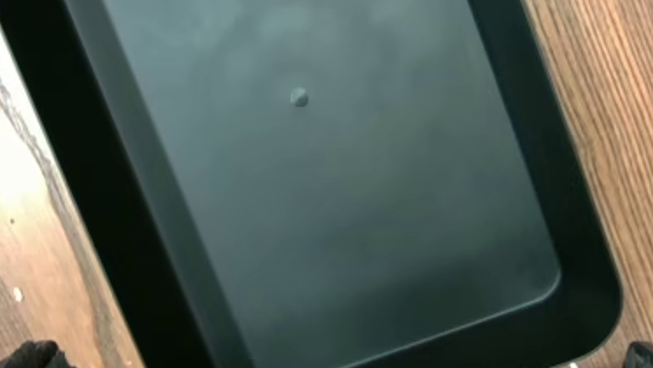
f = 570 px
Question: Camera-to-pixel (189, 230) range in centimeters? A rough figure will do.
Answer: 27

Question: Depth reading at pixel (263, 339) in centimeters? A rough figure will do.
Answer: 27

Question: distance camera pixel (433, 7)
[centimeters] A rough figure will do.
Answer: 24

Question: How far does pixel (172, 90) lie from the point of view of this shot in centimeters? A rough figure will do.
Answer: 26

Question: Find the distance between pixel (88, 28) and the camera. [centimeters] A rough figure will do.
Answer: 26

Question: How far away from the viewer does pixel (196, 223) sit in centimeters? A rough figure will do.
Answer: 26

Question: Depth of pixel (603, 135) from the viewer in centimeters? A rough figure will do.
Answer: 25

